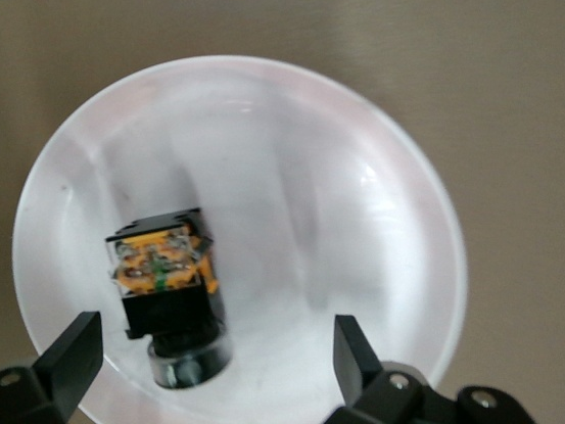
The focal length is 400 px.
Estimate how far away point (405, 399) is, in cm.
9.8
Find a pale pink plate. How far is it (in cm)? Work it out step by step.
Location: (327, 190)
Edges: (13, 240), (463, 240)
Apparent size = 463 − 13 = 450 px
Actual size ≈ 18.3 cm
Distance from the camera = focal length × actual size ÷ apparent size = 400 × 18.3 ÷ 450 = 16.3 cm
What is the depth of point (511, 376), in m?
0.176
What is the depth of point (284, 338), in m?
0.178
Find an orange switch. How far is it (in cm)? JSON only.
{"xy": [165, 282], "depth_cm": 15.3}
